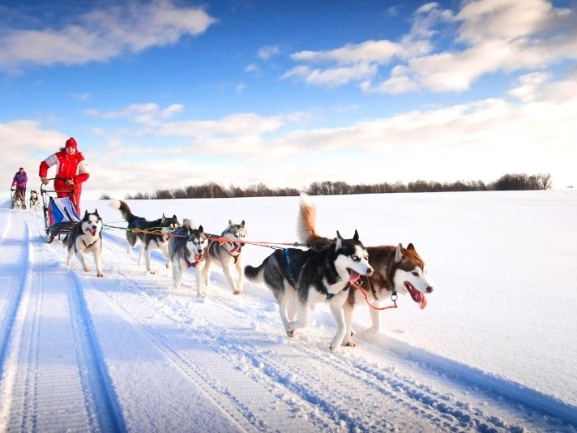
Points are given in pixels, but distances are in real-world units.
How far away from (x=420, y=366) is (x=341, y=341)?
28.5 inches

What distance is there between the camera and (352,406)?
250cm

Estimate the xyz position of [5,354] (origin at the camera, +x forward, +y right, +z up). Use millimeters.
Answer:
(2962, -2333, -1141)

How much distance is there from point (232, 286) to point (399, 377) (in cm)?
318

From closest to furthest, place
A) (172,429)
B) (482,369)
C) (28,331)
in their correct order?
(172,429) < (482,369) < (28,331)

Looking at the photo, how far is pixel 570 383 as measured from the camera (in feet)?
9.00

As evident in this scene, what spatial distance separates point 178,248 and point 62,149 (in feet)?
15.4

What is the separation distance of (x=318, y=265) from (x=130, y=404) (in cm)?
205

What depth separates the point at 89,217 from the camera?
21.0 feet

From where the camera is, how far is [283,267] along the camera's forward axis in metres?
4.18

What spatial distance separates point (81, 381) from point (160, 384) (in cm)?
58

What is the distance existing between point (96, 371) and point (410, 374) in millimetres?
2499

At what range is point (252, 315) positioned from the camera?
4436mm

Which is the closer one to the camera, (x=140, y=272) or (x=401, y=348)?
(x=401, y=348)

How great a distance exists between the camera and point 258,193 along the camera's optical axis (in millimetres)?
46373

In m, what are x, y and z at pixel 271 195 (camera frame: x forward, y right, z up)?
(44.94, -2.05, 2.60)

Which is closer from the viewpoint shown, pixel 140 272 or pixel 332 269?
pixel 332 269

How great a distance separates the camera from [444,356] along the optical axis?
3.20m

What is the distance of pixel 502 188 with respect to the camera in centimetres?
4501

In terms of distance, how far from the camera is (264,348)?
3.43 m

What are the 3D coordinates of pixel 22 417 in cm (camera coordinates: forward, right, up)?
(218, -162, -122)

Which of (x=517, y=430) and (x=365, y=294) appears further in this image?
(x=365, y=294)

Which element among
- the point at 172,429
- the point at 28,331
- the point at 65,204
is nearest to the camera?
the point at 172,429
